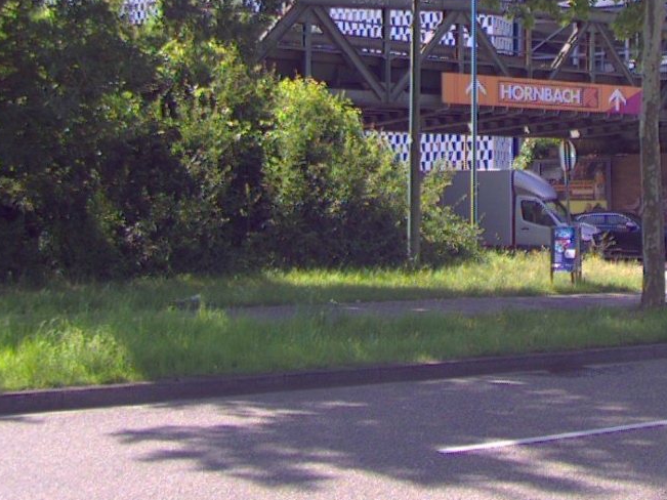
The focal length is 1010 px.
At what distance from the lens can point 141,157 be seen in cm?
2334

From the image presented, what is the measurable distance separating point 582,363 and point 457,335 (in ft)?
4.65

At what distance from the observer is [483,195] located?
1240 inches

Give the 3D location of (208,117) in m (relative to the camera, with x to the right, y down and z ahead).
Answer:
(-2.86, -2.96, 23.40)

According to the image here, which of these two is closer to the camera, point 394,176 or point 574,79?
point 394,176

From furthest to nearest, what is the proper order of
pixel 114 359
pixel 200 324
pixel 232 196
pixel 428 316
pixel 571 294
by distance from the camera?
1. pixel 232 196
2. pixel 571 294
3. pixel 428 316
4. pixel 200 324
5. pixel 114 359

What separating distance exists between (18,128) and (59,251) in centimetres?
340

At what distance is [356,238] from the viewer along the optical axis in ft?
75.9

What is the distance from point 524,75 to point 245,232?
17001 millimetres

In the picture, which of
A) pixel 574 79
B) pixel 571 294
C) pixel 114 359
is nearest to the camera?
pixel 114 359

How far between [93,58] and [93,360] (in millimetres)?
11253

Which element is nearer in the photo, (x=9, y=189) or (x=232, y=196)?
(x=9, y=189)

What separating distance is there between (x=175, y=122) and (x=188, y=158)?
1254mm

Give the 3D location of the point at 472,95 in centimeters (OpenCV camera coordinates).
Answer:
(491, -517, 3477)

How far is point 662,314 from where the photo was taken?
42.0 ft

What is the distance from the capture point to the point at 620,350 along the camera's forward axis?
37.0 feet

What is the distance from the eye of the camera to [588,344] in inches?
438

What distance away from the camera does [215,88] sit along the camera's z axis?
80.3ft

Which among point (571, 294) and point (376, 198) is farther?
point (376, 198)

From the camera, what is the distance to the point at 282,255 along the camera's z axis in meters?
22.6

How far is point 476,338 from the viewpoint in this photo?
35.9ft

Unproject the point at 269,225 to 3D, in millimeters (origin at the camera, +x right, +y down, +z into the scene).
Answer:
(-1378, -524, 22475)

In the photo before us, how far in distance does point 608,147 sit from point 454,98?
53.2 ft
